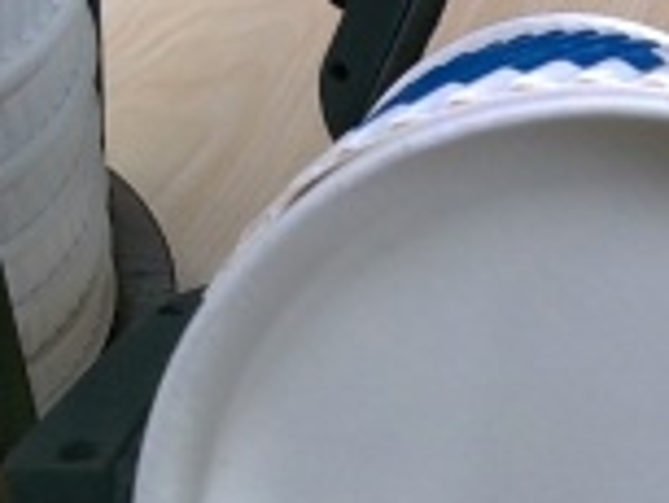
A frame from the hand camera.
Query: Figure out whether the surface at (128, 32) or the surface at (41, 194) is nearer the camera.
Result: The surface at (41, 194)
Query: Next: the surface at (146, 220) or the surface at (290, 155), which is closer to the camera?
Result: The surface at (146, 220)
Query: Between the surface at (321, 10) and the surface at (225, 439), what's closest to the camera?
Result: The surface at (225, 439)
Query: What depth does the camera see the surface at (395, 2) at? Use cm. A rough figure will do.
Result: 14 cm
